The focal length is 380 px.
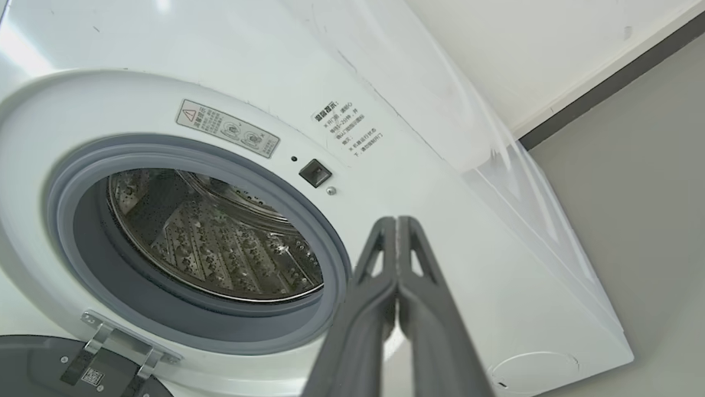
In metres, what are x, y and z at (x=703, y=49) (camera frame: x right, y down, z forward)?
(0.716, -0.308, 0.683)

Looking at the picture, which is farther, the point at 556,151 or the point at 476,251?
the point at 556,151

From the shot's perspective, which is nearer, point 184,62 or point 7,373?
point 184,62

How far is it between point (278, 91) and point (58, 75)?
0.173 metres

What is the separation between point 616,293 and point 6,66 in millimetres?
756

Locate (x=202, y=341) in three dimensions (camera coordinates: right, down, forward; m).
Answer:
(-0.210, 0.201, 0.543)

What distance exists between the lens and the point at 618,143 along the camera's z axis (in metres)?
0.717

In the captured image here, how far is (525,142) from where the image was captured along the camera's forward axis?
0.920 metres

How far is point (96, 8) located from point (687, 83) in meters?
0.934

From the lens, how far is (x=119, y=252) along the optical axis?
20.92 inches

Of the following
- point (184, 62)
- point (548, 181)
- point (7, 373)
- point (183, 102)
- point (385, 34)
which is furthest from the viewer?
point (548, 181)

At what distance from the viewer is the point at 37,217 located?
0.432 meters

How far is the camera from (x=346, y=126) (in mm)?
293

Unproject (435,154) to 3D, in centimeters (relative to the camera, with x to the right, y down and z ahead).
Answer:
(6.7, -3.6, 30.0)

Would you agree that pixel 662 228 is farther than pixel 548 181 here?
No

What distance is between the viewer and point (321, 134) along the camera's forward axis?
0.983 feet

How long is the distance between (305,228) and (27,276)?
38.2 centimetres

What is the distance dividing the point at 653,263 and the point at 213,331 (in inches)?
26.14

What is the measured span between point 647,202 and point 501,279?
0.420 metres

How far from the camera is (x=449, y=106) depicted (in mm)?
453

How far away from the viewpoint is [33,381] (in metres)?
0.466

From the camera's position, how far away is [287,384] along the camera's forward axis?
57.6 centimetres

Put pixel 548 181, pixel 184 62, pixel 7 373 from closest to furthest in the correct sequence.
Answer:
pixel 184 62
pixel 7 373
pixel 548 181
